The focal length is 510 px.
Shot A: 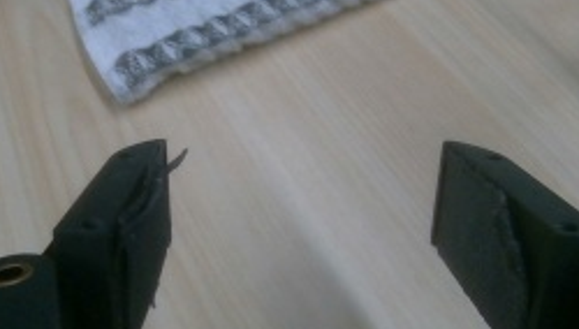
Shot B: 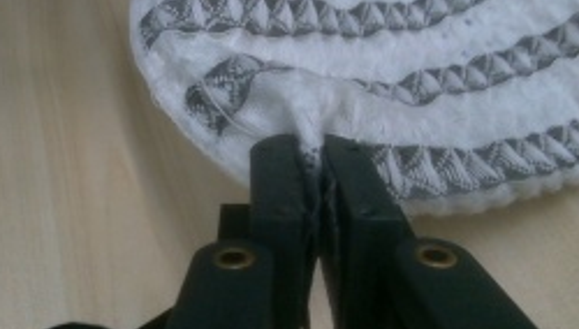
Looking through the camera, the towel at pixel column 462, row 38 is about 7 in away.
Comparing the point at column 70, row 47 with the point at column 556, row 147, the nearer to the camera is the point at column 556, row 147.
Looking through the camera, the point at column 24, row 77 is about 7 in away.
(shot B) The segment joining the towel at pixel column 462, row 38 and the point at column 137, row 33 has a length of 4 in.
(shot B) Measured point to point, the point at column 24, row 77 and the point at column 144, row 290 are 4 in apart.
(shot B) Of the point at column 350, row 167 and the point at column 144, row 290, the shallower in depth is the point at column 350, row 167.
